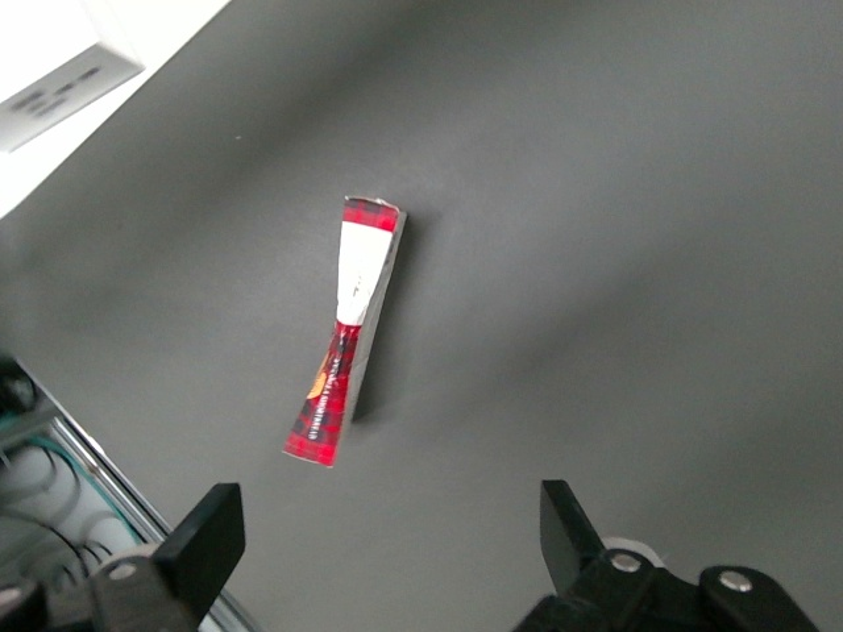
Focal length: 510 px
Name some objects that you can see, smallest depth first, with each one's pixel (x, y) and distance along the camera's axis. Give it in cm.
1. red and white box: [372, 229], 38.2 cm
2. white box: [58, 57], 43.5 cm

